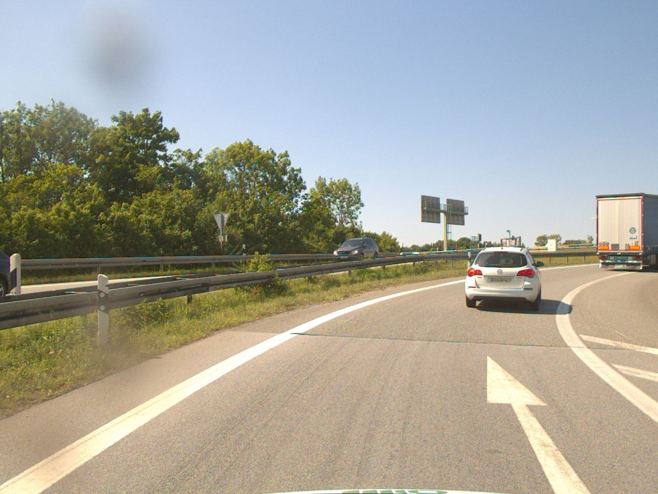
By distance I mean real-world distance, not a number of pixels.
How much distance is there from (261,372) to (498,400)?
2759mm

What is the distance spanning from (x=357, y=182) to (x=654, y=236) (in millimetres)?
30223

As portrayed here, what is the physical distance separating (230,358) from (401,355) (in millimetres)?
2336

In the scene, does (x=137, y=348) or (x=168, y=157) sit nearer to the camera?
(x=137, y=348)

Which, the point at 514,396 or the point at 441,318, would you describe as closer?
the point at 514,396

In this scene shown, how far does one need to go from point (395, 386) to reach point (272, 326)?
5218 millimetres

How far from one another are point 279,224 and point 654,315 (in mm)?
31440

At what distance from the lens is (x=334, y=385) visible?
285 inches

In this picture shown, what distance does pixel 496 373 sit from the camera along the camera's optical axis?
802 centimetres

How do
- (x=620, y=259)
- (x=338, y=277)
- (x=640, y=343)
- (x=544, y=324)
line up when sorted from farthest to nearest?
(x=620, y=259) > (x=338, y=277) > (x=544, y=324) > (x=640, y=343)

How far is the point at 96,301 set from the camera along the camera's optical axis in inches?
399

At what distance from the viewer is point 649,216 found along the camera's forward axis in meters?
35.3

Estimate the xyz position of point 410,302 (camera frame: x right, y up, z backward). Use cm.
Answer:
(213, -138, -1718)

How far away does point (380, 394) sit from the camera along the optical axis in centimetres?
681

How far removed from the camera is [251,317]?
13136 mm

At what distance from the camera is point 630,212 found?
34856 mm

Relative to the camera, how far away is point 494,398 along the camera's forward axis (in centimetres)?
672

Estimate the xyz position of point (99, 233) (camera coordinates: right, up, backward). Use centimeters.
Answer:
(-1031, 57, -3034)

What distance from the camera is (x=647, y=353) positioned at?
980cm

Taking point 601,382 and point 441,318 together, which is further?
point 441,318

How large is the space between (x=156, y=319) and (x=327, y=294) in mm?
7881

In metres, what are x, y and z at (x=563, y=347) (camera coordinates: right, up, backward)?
(3.67, -1.49, -10.24)

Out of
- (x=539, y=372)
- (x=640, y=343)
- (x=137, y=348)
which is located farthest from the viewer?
(x=640, y=343)
